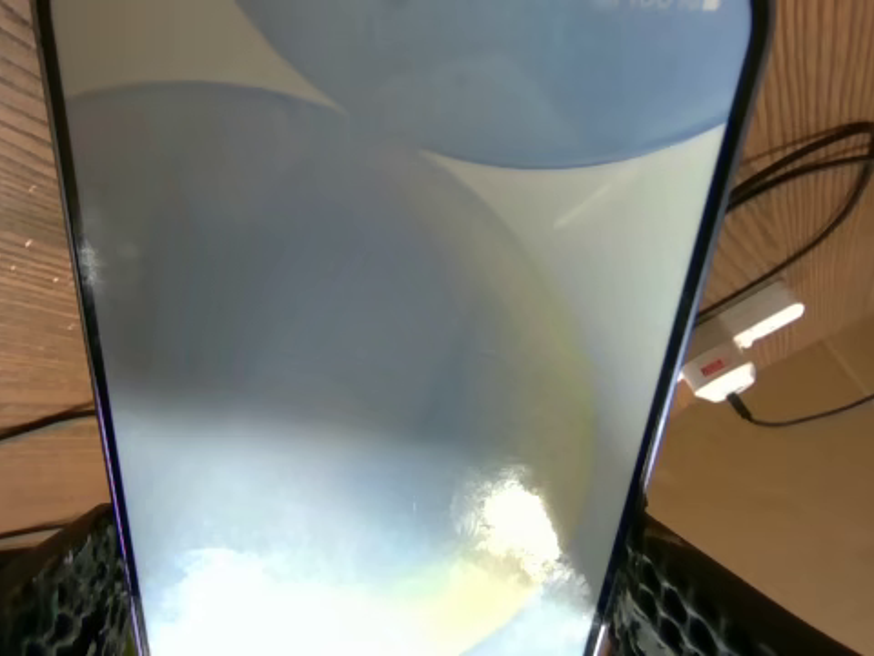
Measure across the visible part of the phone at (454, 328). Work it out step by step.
Actual size ≈ 7.6 cm
Edge pixels: (84, 328), (689, 328)
Size in the image = 689 - 84 = 605 px
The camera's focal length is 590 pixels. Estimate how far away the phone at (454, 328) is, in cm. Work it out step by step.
Depth = focal length × actual size / size in the image = 590 × 7.6 / 605 = 7.4 cm
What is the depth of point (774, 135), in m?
0.278
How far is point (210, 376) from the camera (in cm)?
7.6
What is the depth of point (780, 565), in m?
0.765
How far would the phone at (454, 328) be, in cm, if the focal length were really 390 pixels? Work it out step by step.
Depth = focal length × actual size / size in the image = 390 × 7.6 / 605 = 4.9 cm
